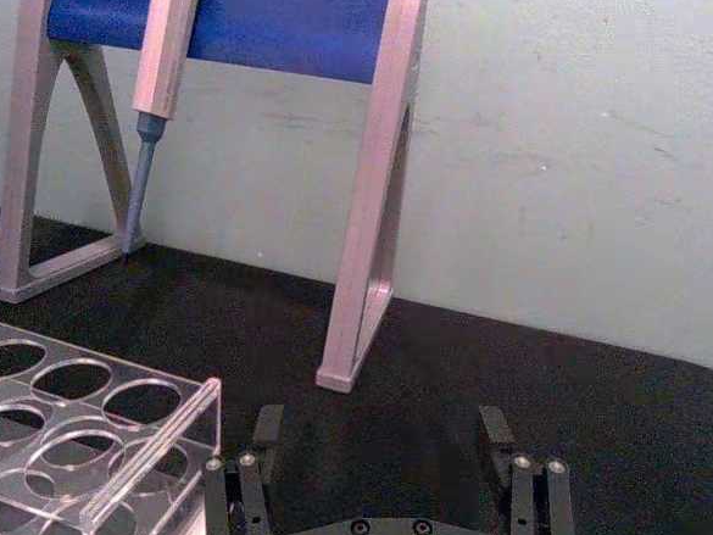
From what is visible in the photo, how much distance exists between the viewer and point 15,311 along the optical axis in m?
0.379

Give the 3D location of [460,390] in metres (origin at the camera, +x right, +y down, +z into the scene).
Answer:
(0.077, 0.092, 0.357)

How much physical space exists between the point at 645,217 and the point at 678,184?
0.036 meters

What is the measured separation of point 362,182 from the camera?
31.6 cm

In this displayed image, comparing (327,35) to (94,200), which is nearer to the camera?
(327,35)

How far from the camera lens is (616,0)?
0.370m

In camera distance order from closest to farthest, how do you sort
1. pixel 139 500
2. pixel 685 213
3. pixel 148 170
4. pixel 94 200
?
pixel 139 500, pixel 148 170, pixel 685 213, pixel 94 200

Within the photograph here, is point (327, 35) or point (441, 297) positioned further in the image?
point (441, 297)

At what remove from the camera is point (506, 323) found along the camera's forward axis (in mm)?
467

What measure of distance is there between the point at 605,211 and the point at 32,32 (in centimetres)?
48.4

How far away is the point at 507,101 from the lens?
1.350ft

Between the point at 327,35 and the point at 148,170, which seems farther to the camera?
the point at 148,170

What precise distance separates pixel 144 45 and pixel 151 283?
0.719 feet

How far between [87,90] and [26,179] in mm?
101

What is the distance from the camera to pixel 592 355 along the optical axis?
1.423 feet

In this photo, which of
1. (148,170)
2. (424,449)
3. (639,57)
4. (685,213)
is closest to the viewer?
(424,449)

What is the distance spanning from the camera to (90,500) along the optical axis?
15.8cm

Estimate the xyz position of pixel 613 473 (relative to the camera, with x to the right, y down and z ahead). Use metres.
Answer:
(0.161, 0.129, 0.296)

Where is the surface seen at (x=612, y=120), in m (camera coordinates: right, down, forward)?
(0.214, -0.124, 0.398)

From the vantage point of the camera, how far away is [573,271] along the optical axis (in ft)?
1.464

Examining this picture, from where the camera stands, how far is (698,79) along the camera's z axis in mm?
375

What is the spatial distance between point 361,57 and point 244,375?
9.07 inches

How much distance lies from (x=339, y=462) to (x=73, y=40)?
0.381m
